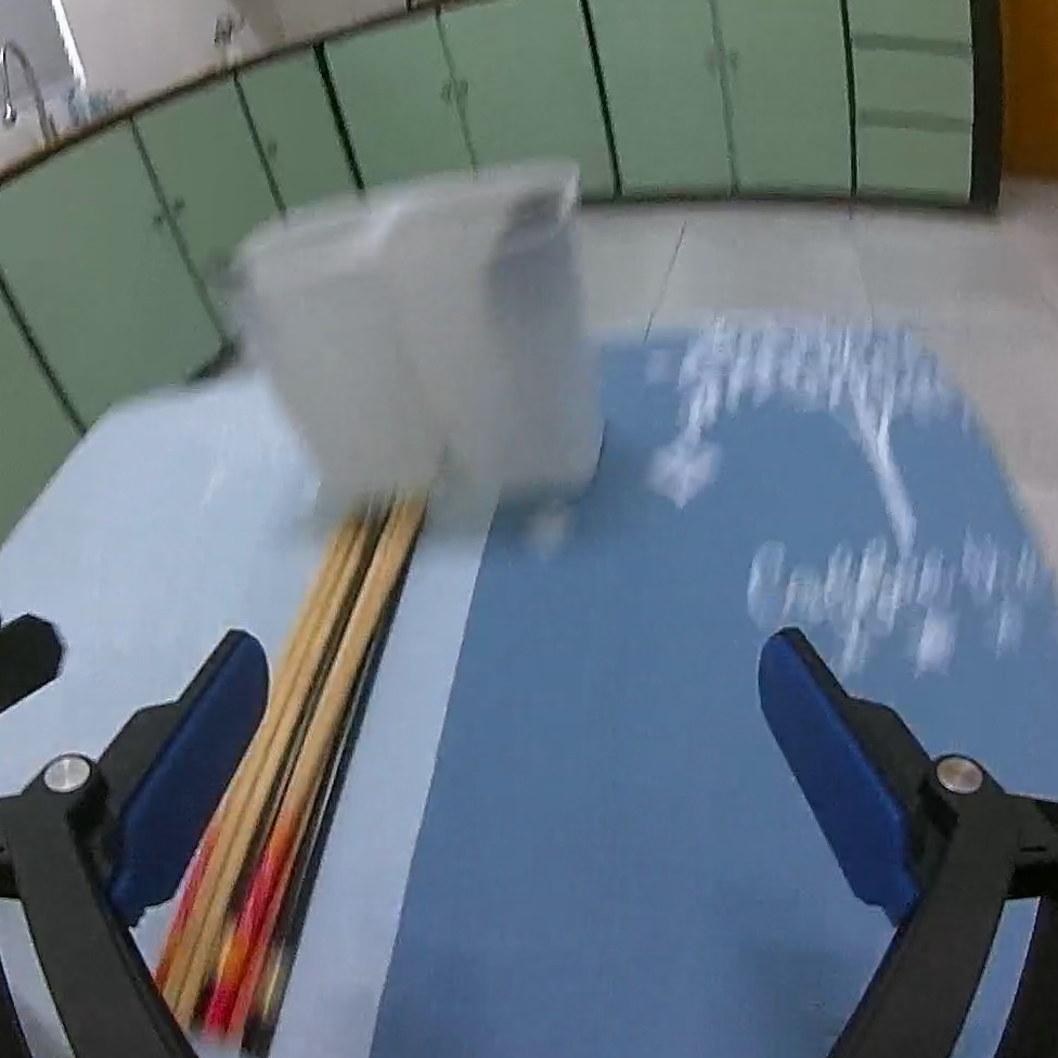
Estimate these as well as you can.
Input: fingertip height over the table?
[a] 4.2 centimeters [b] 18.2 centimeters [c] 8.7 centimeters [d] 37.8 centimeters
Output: [c] 8.7 centimeters
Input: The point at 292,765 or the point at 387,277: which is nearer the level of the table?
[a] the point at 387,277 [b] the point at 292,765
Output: [b] the point at 292,765
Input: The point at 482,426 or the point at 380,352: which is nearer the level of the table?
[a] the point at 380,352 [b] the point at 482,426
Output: [b] the point at 482,426
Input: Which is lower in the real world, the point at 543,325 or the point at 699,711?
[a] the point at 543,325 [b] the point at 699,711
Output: [b] the point at 699,711
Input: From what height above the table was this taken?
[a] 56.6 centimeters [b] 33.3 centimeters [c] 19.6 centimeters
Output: [c] 19.6 centimeters
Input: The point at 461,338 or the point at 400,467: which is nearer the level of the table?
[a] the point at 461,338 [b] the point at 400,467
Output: [b] the point at 400,467
